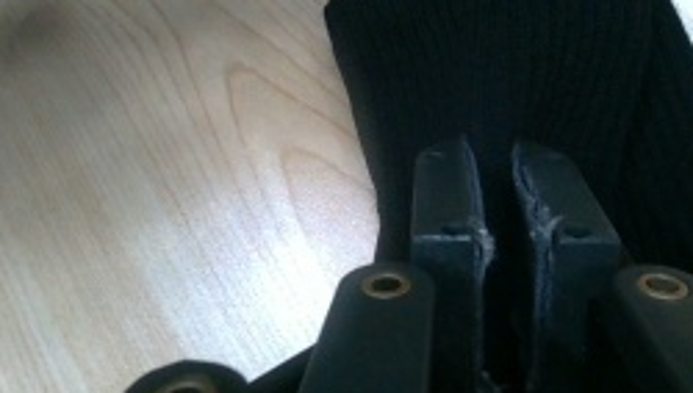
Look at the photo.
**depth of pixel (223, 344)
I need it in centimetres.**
about 14.4 centimetres

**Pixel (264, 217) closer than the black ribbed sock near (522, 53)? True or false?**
false

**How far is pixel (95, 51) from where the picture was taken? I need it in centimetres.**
about 17.4 centimetres

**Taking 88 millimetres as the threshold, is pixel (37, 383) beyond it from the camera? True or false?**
true

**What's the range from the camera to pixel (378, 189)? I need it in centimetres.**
about 12.1 centimetres

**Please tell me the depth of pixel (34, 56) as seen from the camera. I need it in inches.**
about 7.1 inches

